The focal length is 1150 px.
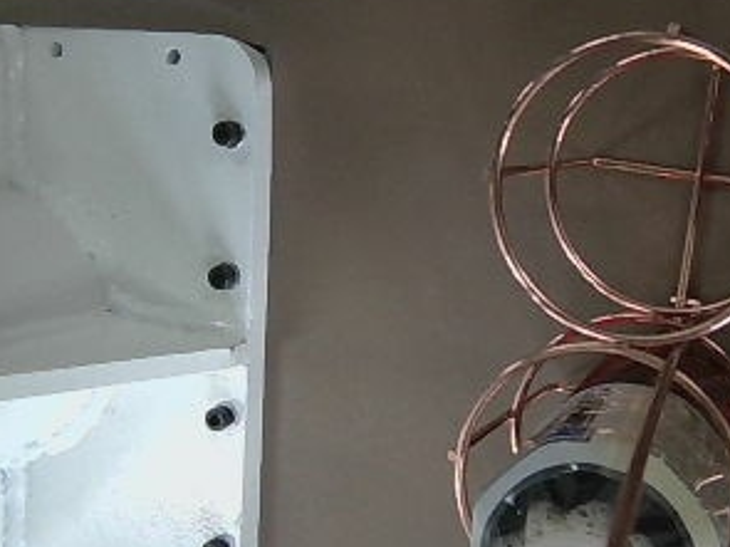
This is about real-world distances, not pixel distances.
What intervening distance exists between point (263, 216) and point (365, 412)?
0.092m

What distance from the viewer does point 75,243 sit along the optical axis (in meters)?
0.521

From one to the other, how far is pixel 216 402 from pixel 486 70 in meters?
0.183

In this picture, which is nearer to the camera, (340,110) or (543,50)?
(543,50)

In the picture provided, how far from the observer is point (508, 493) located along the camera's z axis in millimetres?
297

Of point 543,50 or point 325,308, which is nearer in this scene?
point 543,50

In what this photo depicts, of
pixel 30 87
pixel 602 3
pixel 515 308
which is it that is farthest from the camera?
pixel 30 87

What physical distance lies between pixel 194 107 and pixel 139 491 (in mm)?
172

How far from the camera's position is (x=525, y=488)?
293 millimetres

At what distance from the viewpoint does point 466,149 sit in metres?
0.452

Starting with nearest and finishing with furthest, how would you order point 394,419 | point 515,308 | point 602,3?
point 602,3 → point 515,308 → point 394,419

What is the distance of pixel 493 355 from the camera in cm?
45.7

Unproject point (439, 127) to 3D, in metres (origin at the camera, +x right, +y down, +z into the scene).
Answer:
(0.030, -0.058, 0.456)

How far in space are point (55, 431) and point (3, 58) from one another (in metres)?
0.166

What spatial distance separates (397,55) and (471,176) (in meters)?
0.057

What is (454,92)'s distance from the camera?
452 mm

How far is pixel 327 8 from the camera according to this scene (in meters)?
0.472

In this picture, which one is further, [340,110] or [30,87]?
[30,87]

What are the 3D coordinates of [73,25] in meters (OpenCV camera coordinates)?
(-0.128, -0.109, 0.528)

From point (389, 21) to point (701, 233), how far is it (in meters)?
0.149

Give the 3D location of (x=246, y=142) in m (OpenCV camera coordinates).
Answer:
(-0.048, -0.054, 0.485)

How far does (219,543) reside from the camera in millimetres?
508

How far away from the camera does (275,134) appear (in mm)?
489
